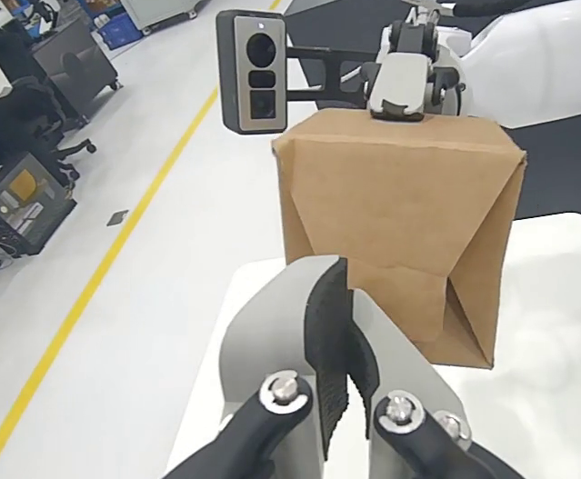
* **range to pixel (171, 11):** 531 cm
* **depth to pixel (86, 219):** 287 cm
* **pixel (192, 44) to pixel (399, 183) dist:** 513 cm
